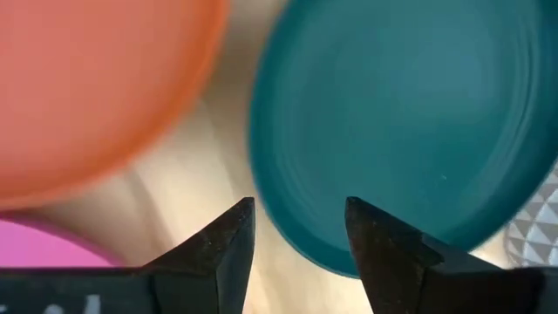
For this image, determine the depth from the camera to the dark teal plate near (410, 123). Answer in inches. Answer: The depth is 6.5 inches.
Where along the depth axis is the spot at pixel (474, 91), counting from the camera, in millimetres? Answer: About 167 millimetres from the camera.
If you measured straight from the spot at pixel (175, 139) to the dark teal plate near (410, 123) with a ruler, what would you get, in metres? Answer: Straight line: 0.133 metres.
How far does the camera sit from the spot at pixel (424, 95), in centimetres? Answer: It's roughly 16.2 centimetres from the lens.
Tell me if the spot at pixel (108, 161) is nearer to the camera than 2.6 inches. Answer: no
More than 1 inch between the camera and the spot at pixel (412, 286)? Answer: yes
